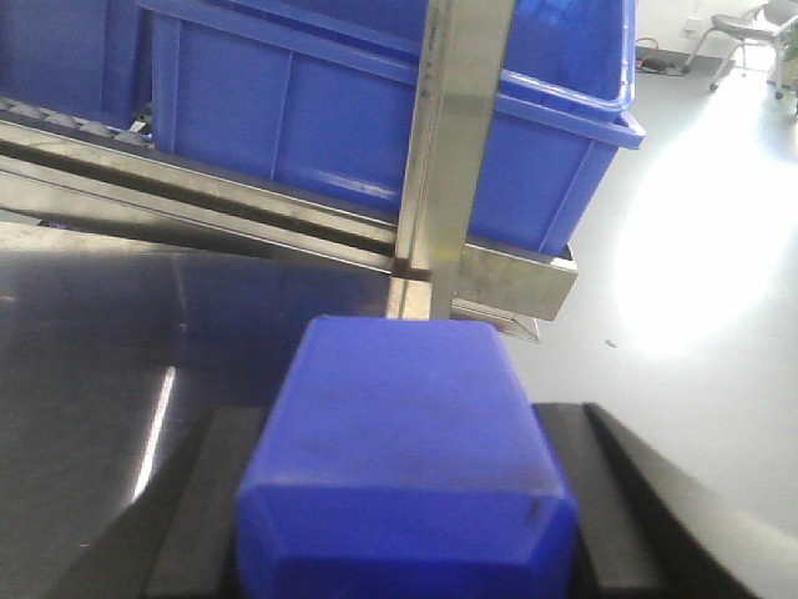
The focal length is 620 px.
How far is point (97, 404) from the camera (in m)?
0.41
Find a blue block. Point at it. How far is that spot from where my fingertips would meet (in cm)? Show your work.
Where the fingertips would meet: pixel (399, 432), depth ~ 12.0 cm
Blue block: pixel (403, 477), depth ~ 8.4 cm
Forward = object depth - fingertip depth = 8.4 - 12.0 = -3.6 cm
Right of the fingertips ~ 0.0 cm
Down from the fingertips ~ -0.3 cm
Straight-line distance = sqrt(forward**2 + right**2 + down**2) = sqrt((-3.6)**2 + 0.0**2 + (-0.3)**2) = 3.6 cm
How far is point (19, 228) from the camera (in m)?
0.56
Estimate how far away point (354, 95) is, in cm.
57.4
